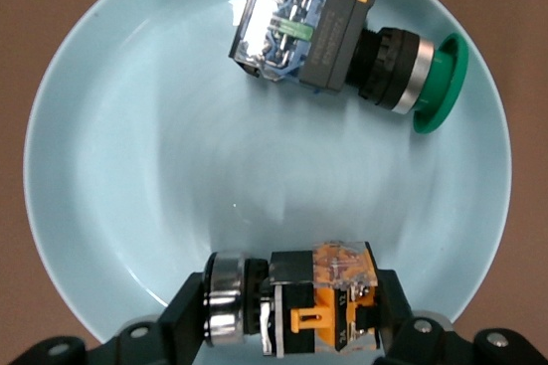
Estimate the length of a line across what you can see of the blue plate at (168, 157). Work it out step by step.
Actual size: about 17.7 cm
Opposite edges: (26, 146), (505, 118)
Apparent size = sqrt((505 - 26)^2 + (146 - 118)^2) = 480 px
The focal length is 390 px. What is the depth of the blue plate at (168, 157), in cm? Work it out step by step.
Distance from the camera = focal length * actual size / apparent size = 390 * 17.7 / 480 = 14.4 cm
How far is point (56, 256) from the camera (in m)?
0.145
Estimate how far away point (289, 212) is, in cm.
16.7
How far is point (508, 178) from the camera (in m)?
0.152
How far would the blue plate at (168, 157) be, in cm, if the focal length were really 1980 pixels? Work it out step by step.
Distance from the camera = focal length * actual size / apparent size = 1980 * 17.7 / 480 = 73.0 cm
